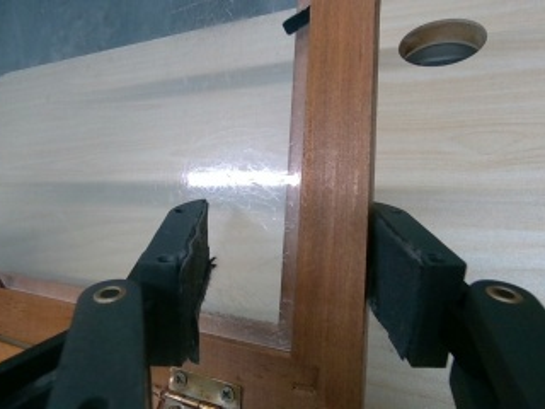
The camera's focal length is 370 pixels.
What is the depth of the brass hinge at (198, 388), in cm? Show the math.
Real size ≈ 1.8 cm
Endpoints: (166, 388), (240, 388)
Size in the image = 240 - 166 = 74 px
Distance = focal length * real size / size in the image = 370 * 1.8 / 74 = 9.0 cm
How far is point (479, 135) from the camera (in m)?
0.183
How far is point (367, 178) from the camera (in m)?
0.091
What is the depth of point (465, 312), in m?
0.066
